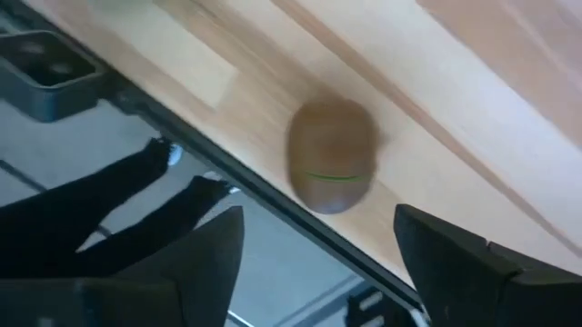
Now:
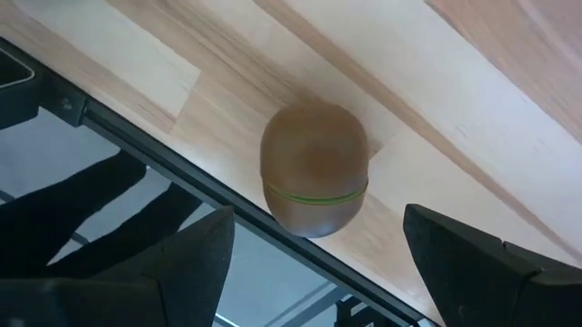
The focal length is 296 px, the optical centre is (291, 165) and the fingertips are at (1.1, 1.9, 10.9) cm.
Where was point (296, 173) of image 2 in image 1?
[315, 156]
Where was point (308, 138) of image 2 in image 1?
[327, 130]
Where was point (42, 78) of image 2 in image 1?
[104, 74]
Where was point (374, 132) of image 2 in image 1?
[385, 125]
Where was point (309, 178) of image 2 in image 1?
[326, 159]
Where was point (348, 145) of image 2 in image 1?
[360, 137]
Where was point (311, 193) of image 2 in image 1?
[327, 171]
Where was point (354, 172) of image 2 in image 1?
[364, 157]
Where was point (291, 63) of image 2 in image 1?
[314, 64]
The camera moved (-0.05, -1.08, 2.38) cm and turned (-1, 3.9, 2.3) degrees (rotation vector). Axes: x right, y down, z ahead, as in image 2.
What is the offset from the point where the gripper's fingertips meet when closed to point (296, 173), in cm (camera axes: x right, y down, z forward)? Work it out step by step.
In image 1: (315, 156)
Lens distortion: small
Corrected for the turn = (315, 156) rotated by (1, -3.9, -2.3) degrees = (294, 150)
Parallax in y = 150 - 173 = -23 px
Pixels from centre = 150 - 165 = -15 px
Depth = (focal length * move down - pixels from centre * move ahead) / parallax = (296 * (-1.08) - (-15) * 2.38) / (-23) = (-319.68 - (-35.7)) / (-23) = -283.98 / (-23) = 12.3 cm
Right of the camera = (x - centre x) * depth / focal length = (296 - 291) * 12.3 / 296 = 0.2 cm
Down from the camera = (y - centre y) * depth / focal length = (173 - 165) * 12.3 / 296 = 0.3 cm
Offset = (right, down, depth) - fingertips = (0.2, 0.3, 12.3) - (1.1, 1.9, 10.9) = (-0.9, -1.6, 1.4) cm
Would closing now pinch that exact spot? no
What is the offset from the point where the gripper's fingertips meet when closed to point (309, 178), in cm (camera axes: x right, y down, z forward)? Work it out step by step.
In image 1: (326, 159)
Lens distortion: small
Corrected for the turn = (326, 159) rotated by (1, -3.9, -2.3) degrees = (305, 153)
Parallax in y = 153 - 178 = -25 px
Pixels from centre = 153 - 165 = -12 px
Depth = (focal length * move down - pixels from centre * move ahead) / parallax = (296 * (-1.08) - (-12) * 2.38) / (-25) = (-319.68 - (-28.56)) / (-25) = -291.12 / (-25) = 11.6 cm
Right of the camera = (x - centre x) * depth / focal length = (309 - 291) * 11.6 / 296 = 0.7 cm
Down from the camera = (y - centre y) * depth / focal length = (178 - 165) * 11.6 / 296 = 0.5 cm
Offset = (right, down, depth) - fingertips = (0.7, 0.5, 11.6) - (1.1, 1.9, 10.9) = (-0.4, -1.4, 0.7) cm
Would closing now pinch that exact spot? maybe
